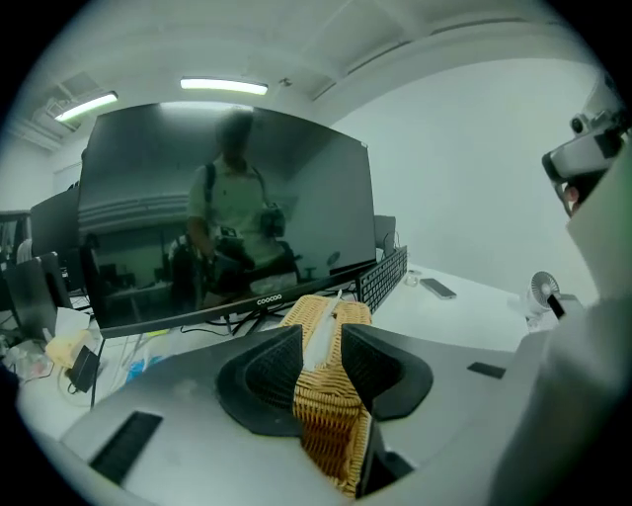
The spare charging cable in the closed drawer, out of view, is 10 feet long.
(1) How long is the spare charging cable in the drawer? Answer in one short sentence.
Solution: The spare charging cable is 10 feet long.
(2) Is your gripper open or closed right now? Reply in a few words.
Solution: Closed around a wicker item.
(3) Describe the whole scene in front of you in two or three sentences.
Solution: A gripper with black fingers is holding a tan wicker item above a white desk in a white-walled room. A large monitor with a dark screen stands on the desk, reflecting a person, with a keyboard propped up beside it. A phone and a small white fan are on the right side of the desk, and assorted clutter is on the left.
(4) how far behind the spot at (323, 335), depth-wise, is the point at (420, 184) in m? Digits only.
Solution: 0.995
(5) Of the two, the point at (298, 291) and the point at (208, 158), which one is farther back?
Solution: point at (298, 291)
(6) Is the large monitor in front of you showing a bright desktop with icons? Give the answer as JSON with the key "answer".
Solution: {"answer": "no"}
